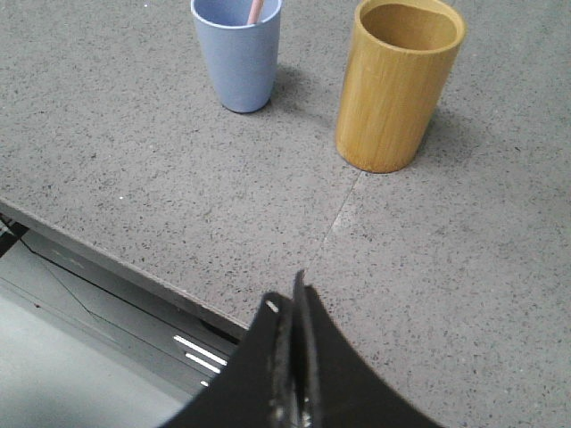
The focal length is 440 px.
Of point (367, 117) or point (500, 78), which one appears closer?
point (367, 117)

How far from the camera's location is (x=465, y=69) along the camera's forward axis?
502mm

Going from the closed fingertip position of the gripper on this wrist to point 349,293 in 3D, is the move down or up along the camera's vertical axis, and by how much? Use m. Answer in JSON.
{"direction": "down", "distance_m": 0.038}

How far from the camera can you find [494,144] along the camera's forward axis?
0.434 meters

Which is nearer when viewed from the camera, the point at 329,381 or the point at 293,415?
the point at 329,381

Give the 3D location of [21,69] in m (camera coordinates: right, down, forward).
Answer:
(-0.289, -0.148, 0.492)

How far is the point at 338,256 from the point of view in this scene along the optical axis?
0.360 meters

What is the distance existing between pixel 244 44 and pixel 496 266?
27.6 centimetres

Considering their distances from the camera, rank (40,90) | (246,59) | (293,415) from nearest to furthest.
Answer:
(293,415) < (246,59) < (40,90)

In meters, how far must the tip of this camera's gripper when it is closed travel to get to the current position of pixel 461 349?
0.248

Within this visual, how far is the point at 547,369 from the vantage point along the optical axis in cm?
31.0

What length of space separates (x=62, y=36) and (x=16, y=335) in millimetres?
934

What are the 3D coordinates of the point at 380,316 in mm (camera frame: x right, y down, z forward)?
(74, 85, 331)

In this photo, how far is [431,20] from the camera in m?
0.350

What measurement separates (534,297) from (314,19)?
1.320 feet

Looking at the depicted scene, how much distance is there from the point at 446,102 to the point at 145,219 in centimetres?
32.9

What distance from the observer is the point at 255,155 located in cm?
42.3

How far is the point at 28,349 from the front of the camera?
1134 mm

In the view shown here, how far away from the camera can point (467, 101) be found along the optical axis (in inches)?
18.52

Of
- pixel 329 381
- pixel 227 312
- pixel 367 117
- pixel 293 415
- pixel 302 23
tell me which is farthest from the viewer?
pixel 302 23

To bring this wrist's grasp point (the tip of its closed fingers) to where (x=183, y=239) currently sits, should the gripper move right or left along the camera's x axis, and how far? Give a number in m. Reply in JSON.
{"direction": "left", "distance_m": 0.086}

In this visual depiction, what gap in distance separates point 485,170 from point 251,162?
0.724 feet

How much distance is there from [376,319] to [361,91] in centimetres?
17.7

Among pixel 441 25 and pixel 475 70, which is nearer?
pixel 441 25

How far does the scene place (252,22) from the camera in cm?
36.3

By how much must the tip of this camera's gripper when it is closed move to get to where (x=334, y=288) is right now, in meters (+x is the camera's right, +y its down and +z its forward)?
(0.037, 0.034, 0.227)

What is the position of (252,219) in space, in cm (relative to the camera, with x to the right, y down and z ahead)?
(-2.7, 1.4, 38.0)
